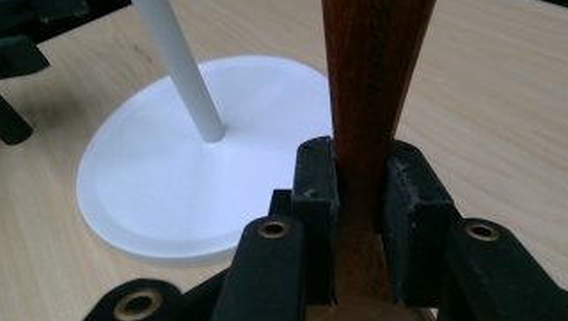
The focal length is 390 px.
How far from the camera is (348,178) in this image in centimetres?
8.0

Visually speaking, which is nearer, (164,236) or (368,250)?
(368,250)

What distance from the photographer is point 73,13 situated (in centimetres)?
32.0

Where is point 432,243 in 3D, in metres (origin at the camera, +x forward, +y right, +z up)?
(0.067, 0.026, -0.015)

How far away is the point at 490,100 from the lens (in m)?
0.293

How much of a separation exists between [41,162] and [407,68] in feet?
1.168

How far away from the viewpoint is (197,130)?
1.038ft

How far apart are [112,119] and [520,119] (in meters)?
0.331

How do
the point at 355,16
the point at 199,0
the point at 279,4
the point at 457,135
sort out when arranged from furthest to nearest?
the point at 199,0, the point at 279,4, the point at 457,135, the point at 355,16

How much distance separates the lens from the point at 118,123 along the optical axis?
33.9 centimetres

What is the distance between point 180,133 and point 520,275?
0.292 metres

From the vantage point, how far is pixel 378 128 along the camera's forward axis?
7.2cm

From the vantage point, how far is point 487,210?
23.2 centimetres

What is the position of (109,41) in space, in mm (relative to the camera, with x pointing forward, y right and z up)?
(466, -205, 141)

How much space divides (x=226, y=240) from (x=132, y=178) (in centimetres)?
9.8

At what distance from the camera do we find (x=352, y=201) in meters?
0.084

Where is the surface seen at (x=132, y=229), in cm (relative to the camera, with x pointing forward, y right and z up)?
(26.4, -9.8, -4.5)

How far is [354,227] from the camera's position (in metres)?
0.088

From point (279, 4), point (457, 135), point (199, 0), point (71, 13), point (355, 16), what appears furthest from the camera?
point (199, 0)

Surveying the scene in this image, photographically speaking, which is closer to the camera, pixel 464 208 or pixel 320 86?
pixel 464 208

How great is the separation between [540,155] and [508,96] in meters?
0.063

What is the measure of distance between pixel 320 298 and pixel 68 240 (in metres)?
0.261

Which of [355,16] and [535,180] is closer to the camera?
[355,16]
